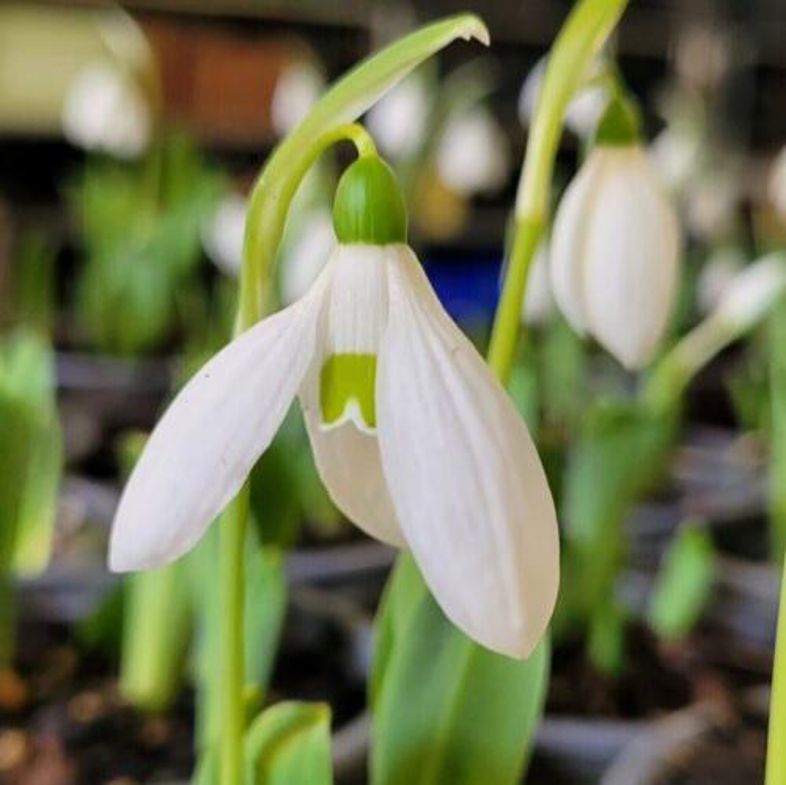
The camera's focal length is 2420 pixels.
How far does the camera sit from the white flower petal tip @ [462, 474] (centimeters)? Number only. 15
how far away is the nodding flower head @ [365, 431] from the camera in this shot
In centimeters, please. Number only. 17
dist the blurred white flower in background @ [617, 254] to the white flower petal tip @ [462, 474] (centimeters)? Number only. 6
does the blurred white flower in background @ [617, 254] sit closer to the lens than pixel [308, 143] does No
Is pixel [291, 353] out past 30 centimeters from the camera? No
